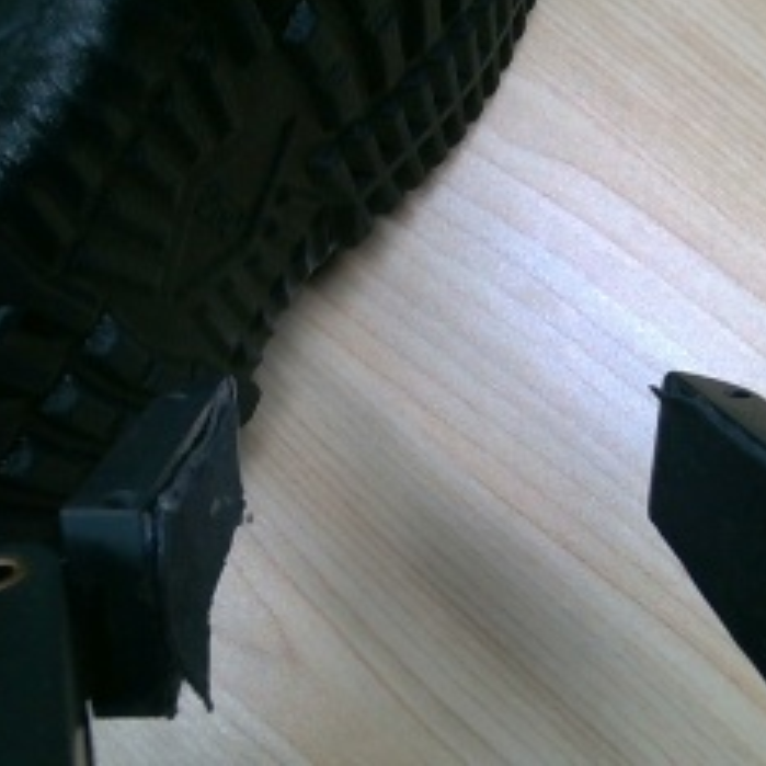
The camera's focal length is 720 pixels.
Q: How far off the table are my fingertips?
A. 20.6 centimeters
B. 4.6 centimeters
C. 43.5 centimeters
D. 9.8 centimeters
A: B.
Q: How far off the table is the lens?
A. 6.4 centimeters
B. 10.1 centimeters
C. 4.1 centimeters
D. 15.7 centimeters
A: D.
